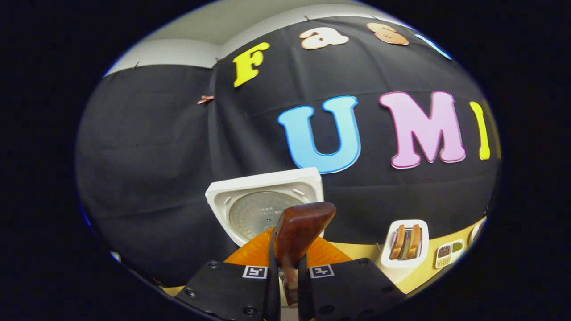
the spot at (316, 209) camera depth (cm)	7.3
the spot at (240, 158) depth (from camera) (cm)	66.1
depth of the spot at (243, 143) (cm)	63.1
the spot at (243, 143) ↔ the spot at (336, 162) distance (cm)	41.0
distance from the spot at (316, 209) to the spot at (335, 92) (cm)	52.1
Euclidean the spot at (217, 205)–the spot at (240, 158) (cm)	42.5
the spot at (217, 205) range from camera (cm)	26.1
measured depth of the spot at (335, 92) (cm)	44.6
